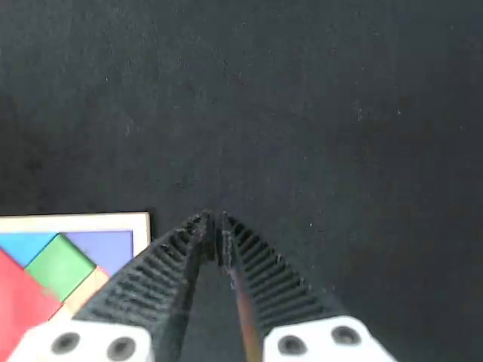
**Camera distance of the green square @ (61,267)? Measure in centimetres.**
Around 24.4 cm.

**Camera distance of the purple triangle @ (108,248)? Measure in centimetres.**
Around 24.6 cm.

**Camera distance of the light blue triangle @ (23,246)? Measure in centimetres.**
Around 24.4 cm.

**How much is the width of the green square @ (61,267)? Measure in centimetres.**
Around 3.5 cm.

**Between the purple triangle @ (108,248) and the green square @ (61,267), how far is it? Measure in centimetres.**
Around 3.5 cm.

